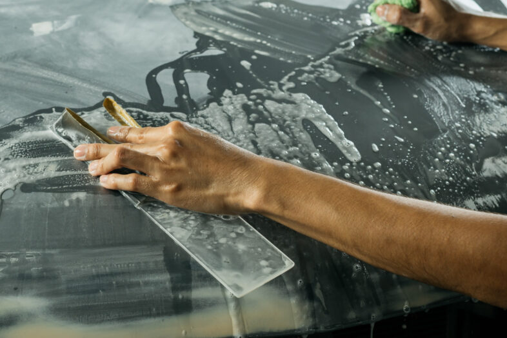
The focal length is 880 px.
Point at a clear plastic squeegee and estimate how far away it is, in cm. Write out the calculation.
Location: (198, 228)
Endpoints: (53, 125), (269, 280)
Apparent size = sqrt((269 - 53)^2 + (280 - 125)^2) = 266 px
Physical size ≈ 26.2 cm
Depth = focal length * physical size / apparent size = 880 * 26.2 / 266 = 86.7 cm
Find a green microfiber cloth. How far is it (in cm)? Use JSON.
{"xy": [397, 1], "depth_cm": 124.2}
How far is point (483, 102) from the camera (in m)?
1.088
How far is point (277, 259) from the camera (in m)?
0.860
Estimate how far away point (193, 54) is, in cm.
114.4
